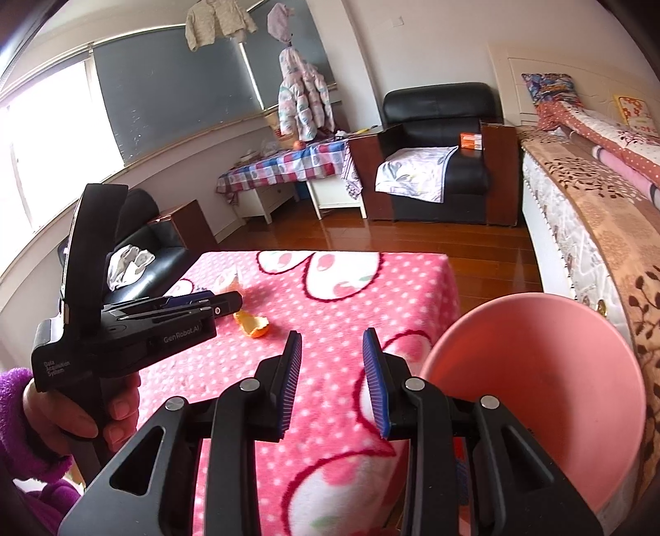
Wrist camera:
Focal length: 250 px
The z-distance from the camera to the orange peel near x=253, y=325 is 32 centimeters.
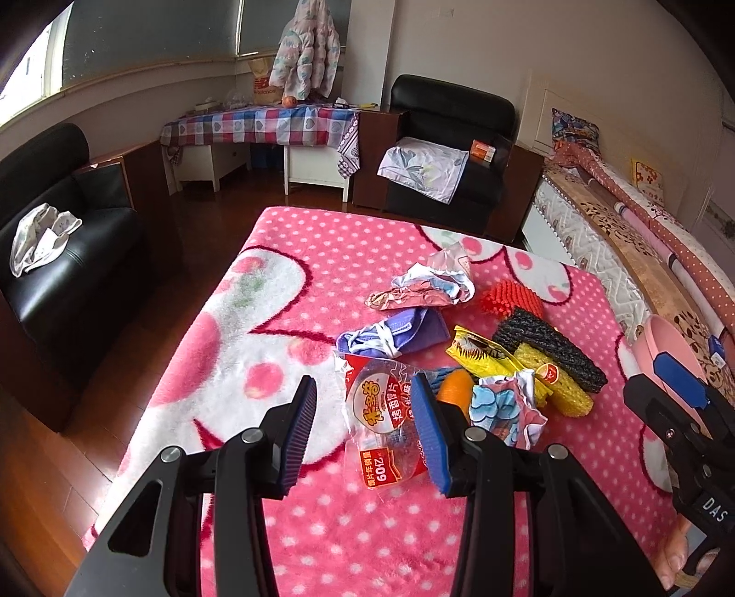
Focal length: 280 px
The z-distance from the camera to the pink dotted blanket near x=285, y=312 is 25 centimeters.
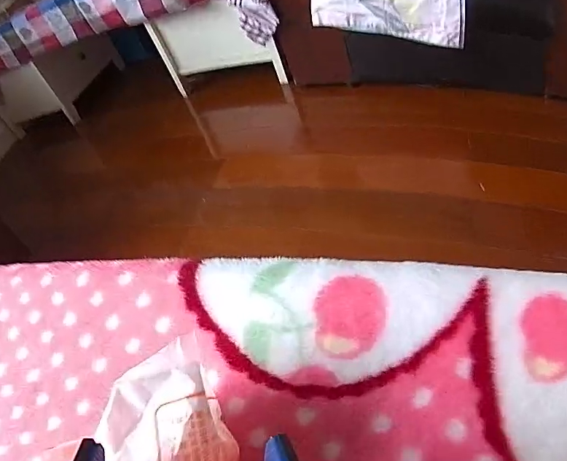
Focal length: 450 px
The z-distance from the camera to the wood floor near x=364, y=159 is 106 centimeters.
